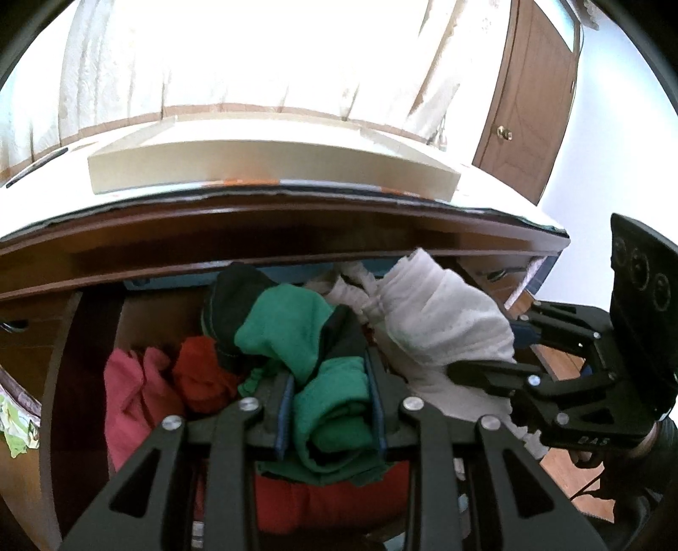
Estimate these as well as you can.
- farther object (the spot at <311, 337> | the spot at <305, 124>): The spot at <305, 124>.
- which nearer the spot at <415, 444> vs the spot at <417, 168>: The spot at <415, 444>.
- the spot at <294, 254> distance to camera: 18.5 cm.
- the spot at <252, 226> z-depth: 14.7 cm.
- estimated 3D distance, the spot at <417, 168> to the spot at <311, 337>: 15.4 cm.
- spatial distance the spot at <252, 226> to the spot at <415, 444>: 13.9 cm.
